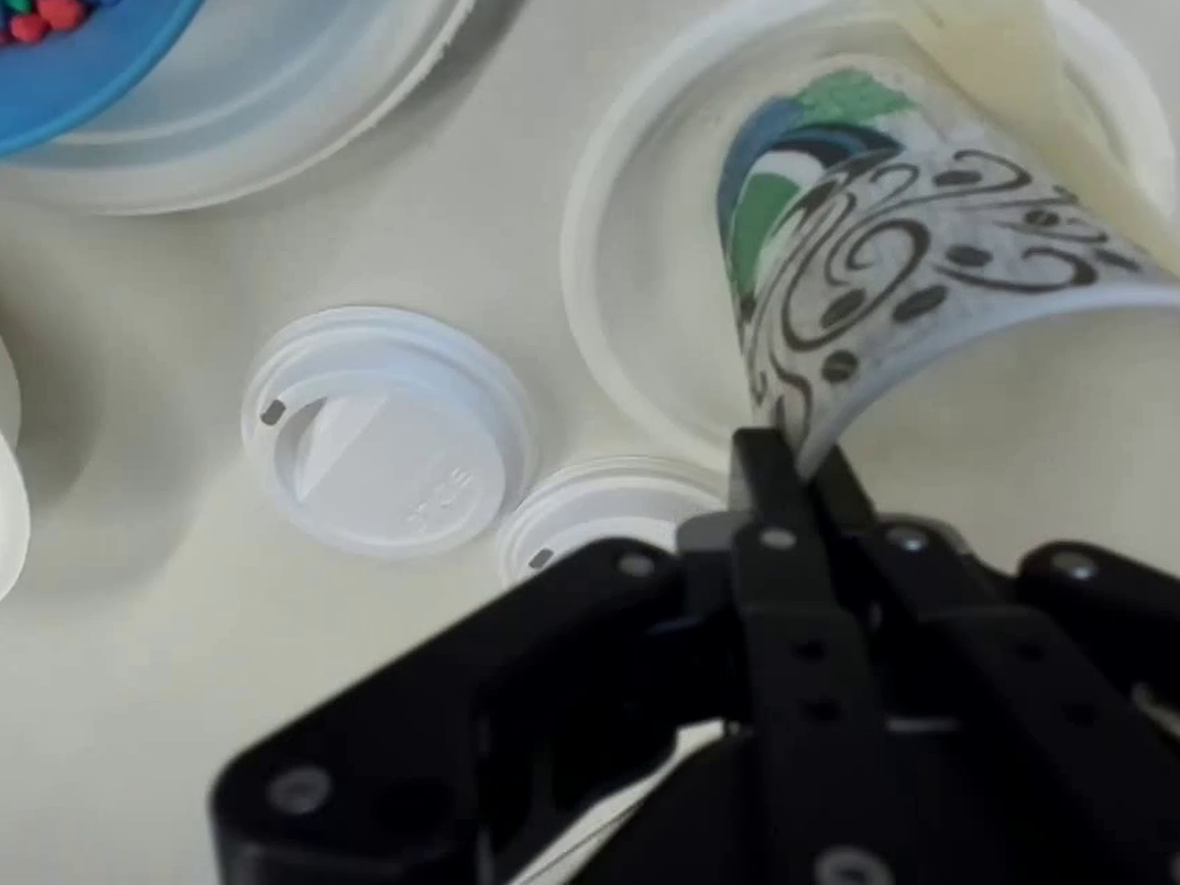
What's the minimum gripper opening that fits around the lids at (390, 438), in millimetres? 84 mm
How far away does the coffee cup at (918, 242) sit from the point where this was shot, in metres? 0.156 m
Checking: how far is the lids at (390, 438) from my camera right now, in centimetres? 29.7 cm
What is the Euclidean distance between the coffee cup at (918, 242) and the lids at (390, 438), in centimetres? 18.3 cm
